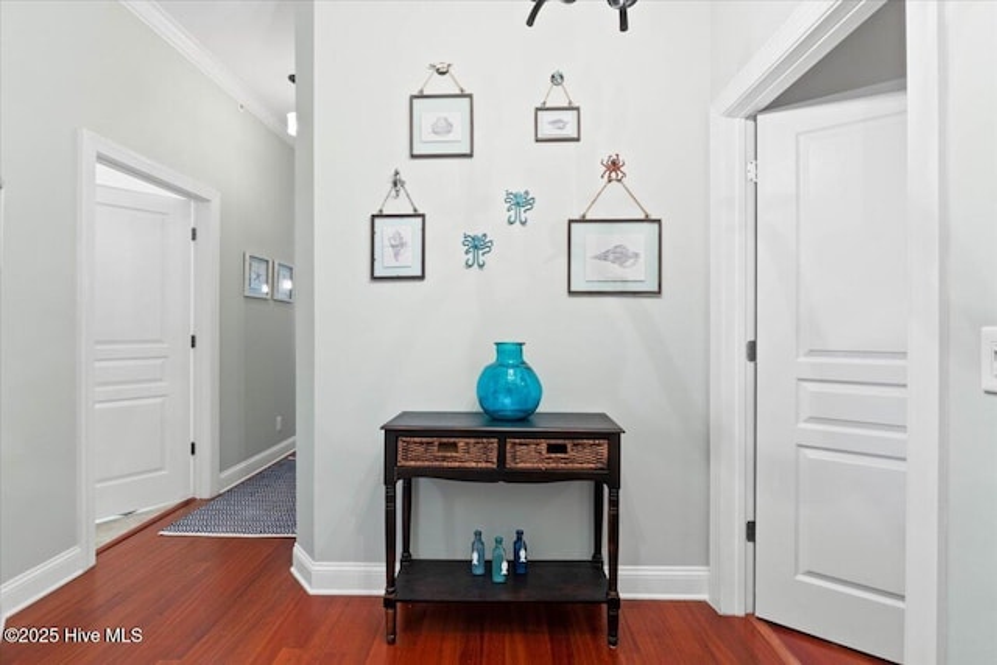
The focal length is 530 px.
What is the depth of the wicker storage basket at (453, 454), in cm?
196.3
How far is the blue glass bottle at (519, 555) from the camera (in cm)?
215.8
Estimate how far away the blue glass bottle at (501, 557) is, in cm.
206.6
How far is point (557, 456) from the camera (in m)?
1.938
